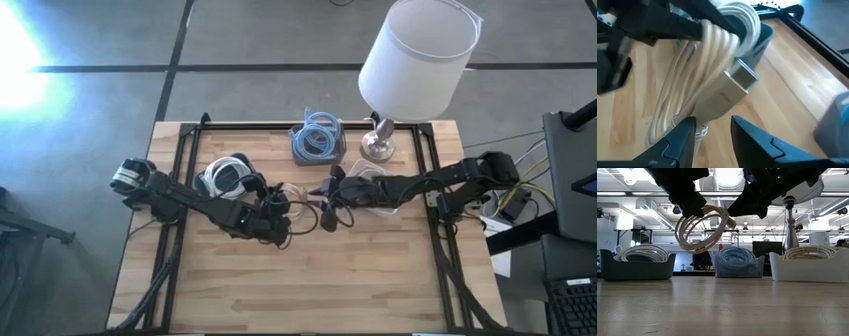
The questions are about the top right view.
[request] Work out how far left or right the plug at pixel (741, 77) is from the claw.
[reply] 1.1 centimetres to the right.
